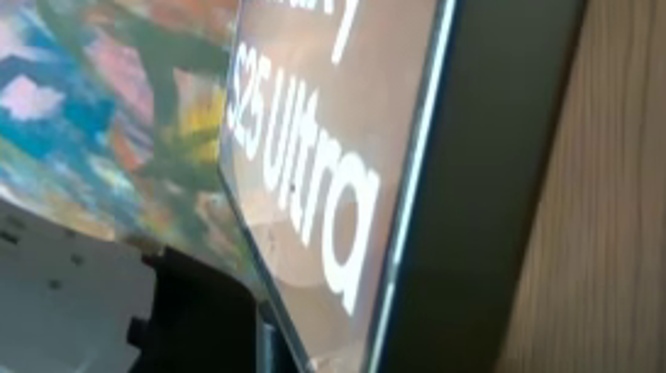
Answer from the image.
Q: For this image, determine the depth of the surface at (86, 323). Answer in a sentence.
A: The surface at (86, 323) appears at a camera distance of 12.5 in.
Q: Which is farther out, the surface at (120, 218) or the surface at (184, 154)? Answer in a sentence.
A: Of the surface at (120, 218) and the surface at (184, 154), the more remote from the camera is the surface at (120, 218).
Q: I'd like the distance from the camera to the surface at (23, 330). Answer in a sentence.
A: Along the camera's viewing axis, the surface at (23, 330) is 12.0 in out.
